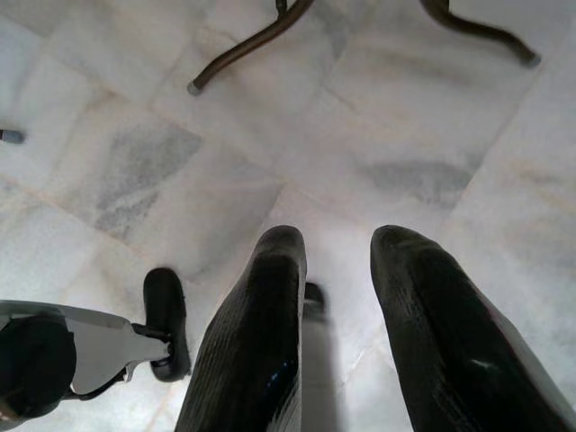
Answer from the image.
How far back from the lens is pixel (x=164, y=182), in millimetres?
706 mm
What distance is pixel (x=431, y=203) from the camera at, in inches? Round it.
26 in
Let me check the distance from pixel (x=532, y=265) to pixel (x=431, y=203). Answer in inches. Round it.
8 in
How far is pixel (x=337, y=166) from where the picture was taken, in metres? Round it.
0.69 m
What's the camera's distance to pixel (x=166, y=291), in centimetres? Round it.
64 cm
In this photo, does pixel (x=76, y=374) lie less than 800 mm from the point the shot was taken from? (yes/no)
yes
